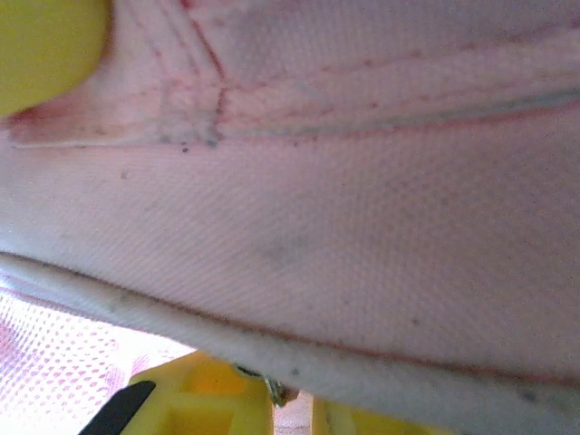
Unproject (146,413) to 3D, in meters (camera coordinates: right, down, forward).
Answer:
(-0.022, 0.031, 0.056)

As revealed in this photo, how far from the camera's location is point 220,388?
7.4 cm

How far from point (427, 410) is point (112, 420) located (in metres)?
0.048

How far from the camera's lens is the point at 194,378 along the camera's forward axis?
71 mm

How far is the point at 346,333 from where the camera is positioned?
0.061 metres

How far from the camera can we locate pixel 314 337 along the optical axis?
0.063 meters

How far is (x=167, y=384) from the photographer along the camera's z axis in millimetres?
64

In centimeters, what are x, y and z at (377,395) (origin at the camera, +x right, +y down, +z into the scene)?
(1.4, 2.8, 5.6)

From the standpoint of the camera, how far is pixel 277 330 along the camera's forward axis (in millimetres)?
65

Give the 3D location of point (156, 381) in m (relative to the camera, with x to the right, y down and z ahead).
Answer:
(-0.024, 0.030, 0.065)

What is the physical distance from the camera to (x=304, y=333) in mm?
64

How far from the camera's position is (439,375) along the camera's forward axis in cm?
5.5

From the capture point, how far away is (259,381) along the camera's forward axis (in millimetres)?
67
